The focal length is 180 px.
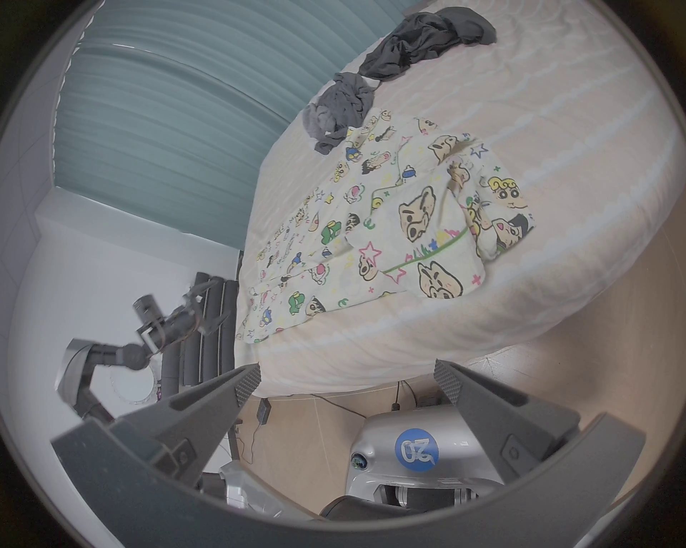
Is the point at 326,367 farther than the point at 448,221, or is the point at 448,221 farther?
the point at 326,367

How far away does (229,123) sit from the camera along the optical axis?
3.553ft

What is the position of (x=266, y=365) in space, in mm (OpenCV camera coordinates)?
(-177, 212, 385)

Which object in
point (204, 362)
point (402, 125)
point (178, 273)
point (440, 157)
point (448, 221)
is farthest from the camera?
point (178, 273)

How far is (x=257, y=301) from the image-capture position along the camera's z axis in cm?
46.6

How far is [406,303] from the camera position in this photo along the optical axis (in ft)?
0.666

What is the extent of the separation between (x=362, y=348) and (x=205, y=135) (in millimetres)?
1919

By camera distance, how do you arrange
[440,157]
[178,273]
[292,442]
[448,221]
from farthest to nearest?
[178,273] → [292,442] → [440,157] → [448,221]

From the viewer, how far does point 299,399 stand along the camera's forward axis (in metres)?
0.915

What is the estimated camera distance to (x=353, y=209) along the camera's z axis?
0.294 metres

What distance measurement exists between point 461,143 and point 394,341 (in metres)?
0.268

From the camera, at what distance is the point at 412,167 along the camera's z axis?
0.219 metres

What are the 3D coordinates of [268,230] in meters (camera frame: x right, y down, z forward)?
(-0.256, -0.153, 0.609)

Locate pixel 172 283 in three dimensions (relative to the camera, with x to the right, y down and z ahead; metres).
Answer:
(-1.817, 0.097, 1.543)

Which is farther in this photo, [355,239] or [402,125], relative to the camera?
[402,125]

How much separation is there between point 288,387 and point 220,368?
1.689 m

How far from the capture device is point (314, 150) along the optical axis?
0.531 meters

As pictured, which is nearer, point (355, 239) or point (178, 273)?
point (355, 239)

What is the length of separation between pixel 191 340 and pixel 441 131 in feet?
7.012

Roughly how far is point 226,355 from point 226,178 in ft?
5.733

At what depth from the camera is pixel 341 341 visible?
0.258 metres

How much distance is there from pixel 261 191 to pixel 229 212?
1.247 metres

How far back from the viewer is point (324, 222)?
36.2 cm
